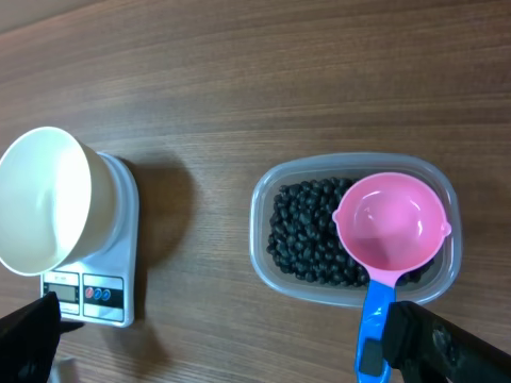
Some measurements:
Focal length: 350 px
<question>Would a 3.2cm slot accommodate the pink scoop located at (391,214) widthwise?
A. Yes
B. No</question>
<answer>B</answer>
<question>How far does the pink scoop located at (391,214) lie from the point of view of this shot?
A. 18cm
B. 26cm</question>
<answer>B</answer>
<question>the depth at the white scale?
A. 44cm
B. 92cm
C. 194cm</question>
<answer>A</answer>
